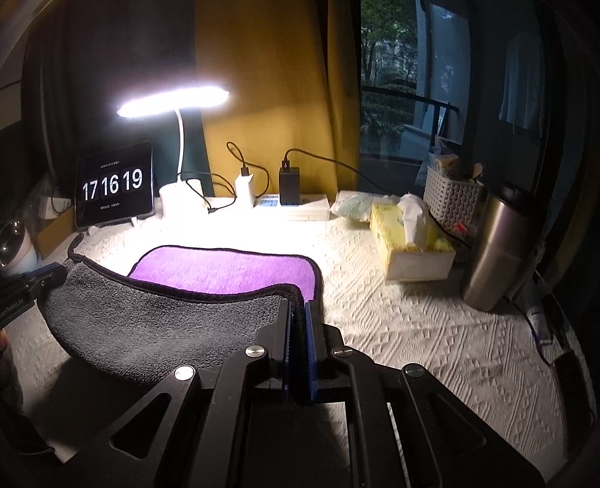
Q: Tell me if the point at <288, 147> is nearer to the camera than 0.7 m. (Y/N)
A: Y.
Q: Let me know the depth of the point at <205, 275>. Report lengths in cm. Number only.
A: 30.8
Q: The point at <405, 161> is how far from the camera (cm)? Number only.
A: 200.5
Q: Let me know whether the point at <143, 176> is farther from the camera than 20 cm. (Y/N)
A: Y.
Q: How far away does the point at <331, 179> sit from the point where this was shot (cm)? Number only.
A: 45.8
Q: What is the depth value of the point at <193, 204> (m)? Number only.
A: 0.436
